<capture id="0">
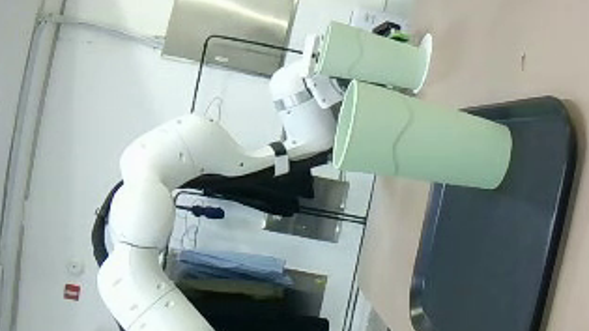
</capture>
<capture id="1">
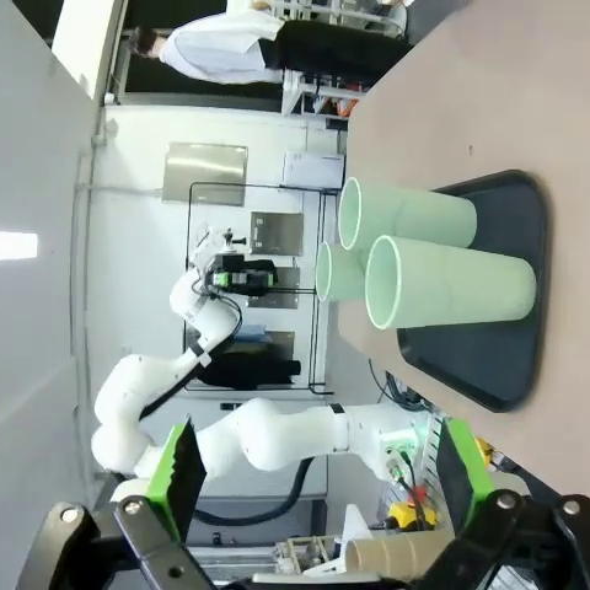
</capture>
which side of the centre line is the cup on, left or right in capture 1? right
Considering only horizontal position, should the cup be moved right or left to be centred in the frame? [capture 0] left
